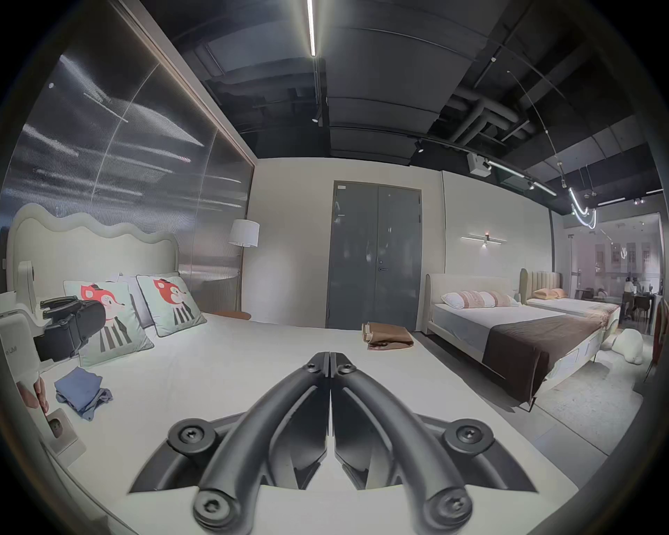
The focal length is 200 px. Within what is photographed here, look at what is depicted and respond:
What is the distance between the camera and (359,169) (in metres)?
2.938

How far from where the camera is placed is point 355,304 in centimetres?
293.9

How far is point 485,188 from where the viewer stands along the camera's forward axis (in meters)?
2.887

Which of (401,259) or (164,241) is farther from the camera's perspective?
(401,259)

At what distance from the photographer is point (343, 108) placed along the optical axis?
71.14 inches

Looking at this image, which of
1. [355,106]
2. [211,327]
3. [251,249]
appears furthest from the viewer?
[251,249]

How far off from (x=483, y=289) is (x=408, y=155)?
2.471 metres

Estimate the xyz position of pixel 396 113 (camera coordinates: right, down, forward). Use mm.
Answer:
(722, -1819, 1781)

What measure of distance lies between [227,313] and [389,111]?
9.543 ft

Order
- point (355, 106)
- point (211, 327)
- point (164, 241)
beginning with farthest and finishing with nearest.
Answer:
1. point (355, 106)
2. point (164, 241)
3. point (211, 327)

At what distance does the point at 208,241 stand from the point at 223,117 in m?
1.553

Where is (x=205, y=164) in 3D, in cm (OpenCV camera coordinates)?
(-144.3, -116.2, 171.2)

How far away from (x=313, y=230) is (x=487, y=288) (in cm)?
301.9

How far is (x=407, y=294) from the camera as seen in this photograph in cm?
294.0

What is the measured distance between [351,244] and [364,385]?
9.515 feet

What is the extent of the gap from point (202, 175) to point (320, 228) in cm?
178.6

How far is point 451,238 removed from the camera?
291.7 cm

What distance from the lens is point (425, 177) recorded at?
2932 mm

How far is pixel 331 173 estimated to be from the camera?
9.642ft

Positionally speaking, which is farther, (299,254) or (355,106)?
(299,254)

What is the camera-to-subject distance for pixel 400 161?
2.845m

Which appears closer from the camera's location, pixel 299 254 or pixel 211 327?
pixel 211 327

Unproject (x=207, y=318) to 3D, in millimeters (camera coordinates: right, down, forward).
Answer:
(-941, 369, 1253)
